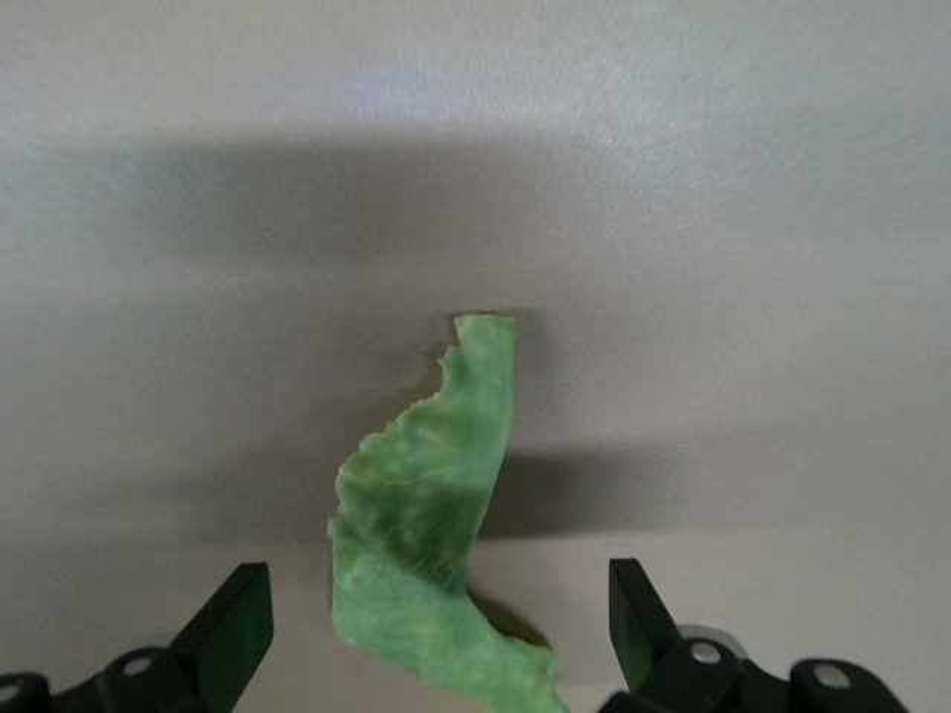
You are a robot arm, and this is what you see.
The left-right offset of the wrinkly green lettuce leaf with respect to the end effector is seven millimetres to the left.
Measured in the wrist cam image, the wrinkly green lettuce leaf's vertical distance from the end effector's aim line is twenty-six millimetres up.
